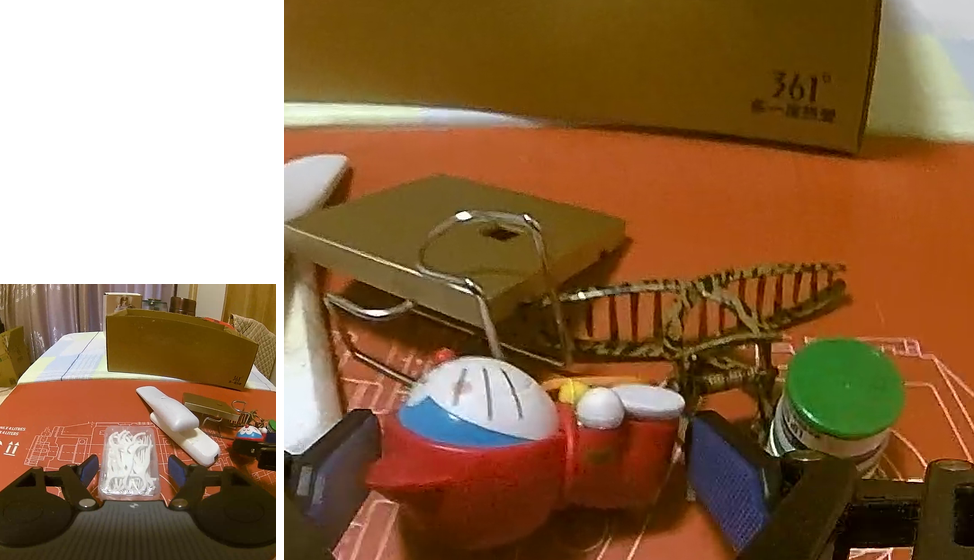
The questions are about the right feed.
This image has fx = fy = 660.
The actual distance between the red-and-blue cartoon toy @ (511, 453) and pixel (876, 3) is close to twenty-one centimetres.
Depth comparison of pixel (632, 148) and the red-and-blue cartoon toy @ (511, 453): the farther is pixel (632, 148).
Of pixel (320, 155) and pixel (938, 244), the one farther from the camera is pixel (320, 155).
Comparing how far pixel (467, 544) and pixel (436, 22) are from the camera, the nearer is pixel (467, 544).
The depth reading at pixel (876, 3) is twenty-three centimetres.
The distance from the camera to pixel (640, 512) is seventeen centimetres.
